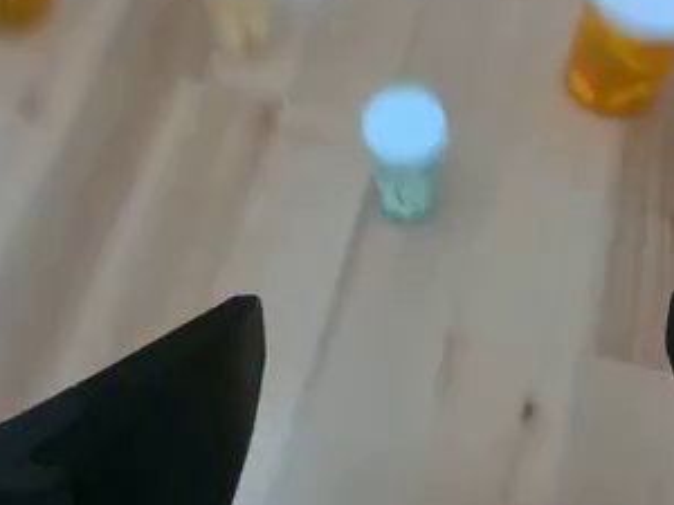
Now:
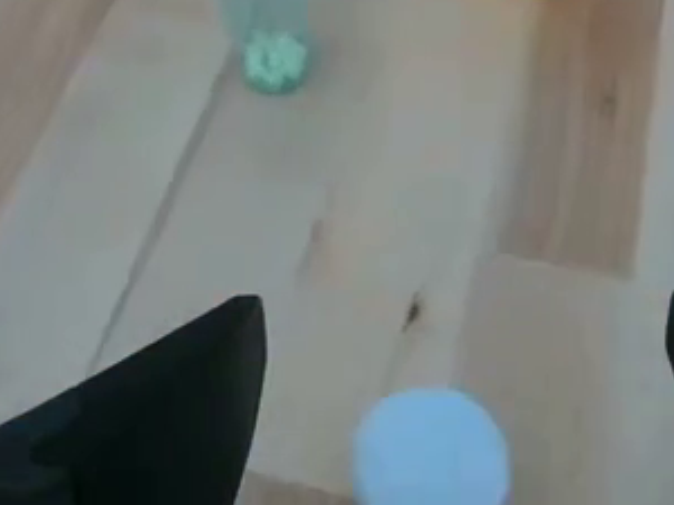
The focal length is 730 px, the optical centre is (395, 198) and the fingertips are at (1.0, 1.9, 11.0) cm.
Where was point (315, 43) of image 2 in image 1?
[438, 175]
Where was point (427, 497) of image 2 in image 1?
out of view
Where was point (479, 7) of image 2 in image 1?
[570, 134]
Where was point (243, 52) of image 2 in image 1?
[380, 187]
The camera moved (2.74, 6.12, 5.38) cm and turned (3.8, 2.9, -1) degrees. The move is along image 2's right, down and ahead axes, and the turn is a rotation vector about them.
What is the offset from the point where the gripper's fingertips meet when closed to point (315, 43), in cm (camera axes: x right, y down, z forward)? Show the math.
Same point in image 1: (438, 175)
Lens distortion: small
Corrected for the turn = (438, 175) rotated by (-3.8, -2.9, 1) degrees = (401, 224)
Disparity in y = 224 - 43 = 181 px
Pixels from centre = 224 - 198 = 26 px
Depth = (focal length * move down - pixels from centre * move ahead) / disparity = (730 * 6.12 - 26 * 5.38) / 181 = (4467.6 - 139.88) / 181 = 4327.72 / 181 = 23.9 cm
Right of the camera = (x - centre x) * depth / focal length = (315 - 395) * 23.9 / 730 = -2.6 cm
Down from the camera = (y - centre y) * depth / focal length = (43 - 198) * 23.9 / 730 = -5.1 cm
From the fingertips = (right, down, depth) - fingertips = (-2.6, -5.1, 23.9) - (1.0, 1.9, 11.0) = (-3.6, -7.0, 12.9) cm
Would the fingertips close on that exact spot? no
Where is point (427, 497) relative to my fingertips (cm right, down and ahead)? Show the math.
Same point in image 1: out of view, so can't triangulate
Estimated depth ≈ 12.4 cm
Right of the camera = (x - centre x) * depth / focal length = (427 - 395) * 12.4 / 730 = 0.5 cm
Down from the camera = (y - centre y) * depth / focal length = (497 - 198) * 12.4 / 730 = 5.1 cm
From the fingertips = (right, down, depth) - fingertips = (0.5, 5.1, 12.4) - (1.0, 1.9, 11.0) = (-0.5, 3.2, 1.4) cm
Would the fingertips close on that exact spot? no
